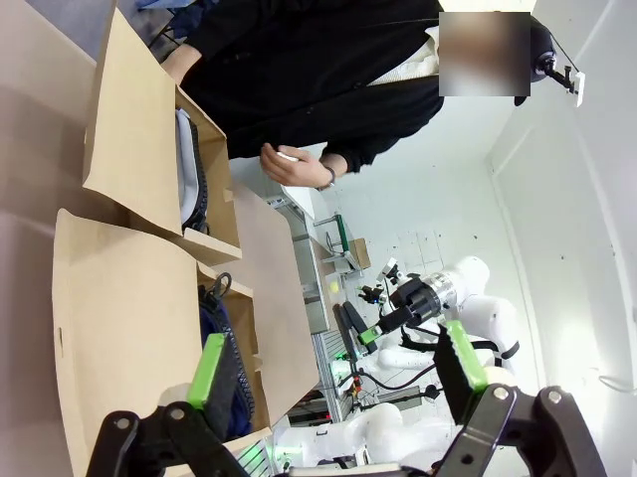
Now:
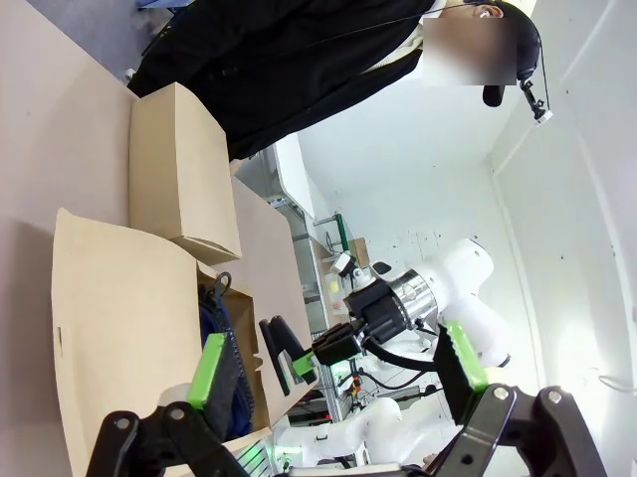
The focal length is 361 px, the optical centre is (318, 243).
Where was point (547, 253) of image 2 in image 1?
[547, 253]
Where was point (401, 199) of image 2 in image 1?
[401, 199]
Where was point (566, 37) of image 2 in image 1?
[566, 37]
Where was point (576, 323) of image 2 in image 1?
[576, 323]
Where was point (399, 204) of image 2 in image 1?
[399, 204]
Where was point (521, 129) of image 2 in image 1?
[521, 130]
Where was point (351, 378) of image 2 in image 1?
[352, 378]
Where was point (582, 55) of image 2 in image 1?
[582, 55]
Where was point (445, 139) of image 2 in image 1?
[445, 139]
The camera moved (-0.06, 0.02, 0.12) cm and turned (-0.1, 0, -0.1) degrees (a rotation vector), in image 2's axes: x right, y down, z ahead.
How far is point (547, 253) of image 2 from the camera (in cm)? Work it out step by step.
In image 1: (547, 253)
Lens distortion: too large to triangulate
Depth by eye ≈ 245.6 cm
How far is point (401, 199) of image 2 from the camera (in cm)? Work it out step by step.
In image 1: (401, 199)
Lens distortion: small
Without the rotation = (401, 199) rotated by (0.1, 0, 0.1) degrees = (401, 199)
Parallax in x = 401 - 401 = 0 px, too small to triangulate
Depth by eye ≈ 343.4 cm
